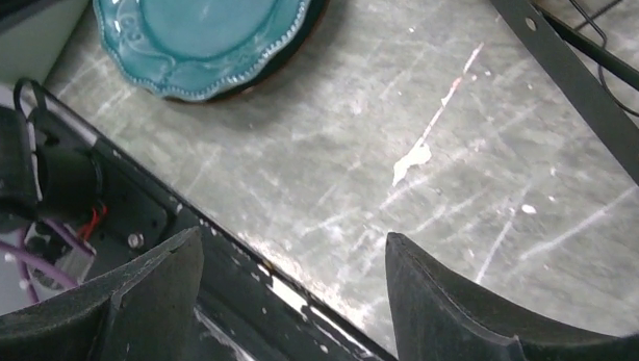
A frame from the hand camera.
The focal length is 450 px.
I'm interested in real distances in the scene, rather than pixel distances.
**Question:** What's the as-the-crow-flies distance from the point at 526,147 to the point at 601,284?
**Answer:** 0.096 m

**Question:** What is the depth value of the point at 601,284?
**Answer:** 0.280 m

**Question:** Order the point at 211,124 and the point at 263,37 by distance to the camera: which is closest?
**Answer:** the point at 263,37

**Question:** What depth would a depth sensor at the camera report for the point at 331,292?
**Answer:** 0.333 m

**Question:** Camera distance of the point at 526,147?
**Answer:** 0.302 m

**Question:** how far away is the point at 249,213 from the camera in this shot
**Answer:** 0.361 m

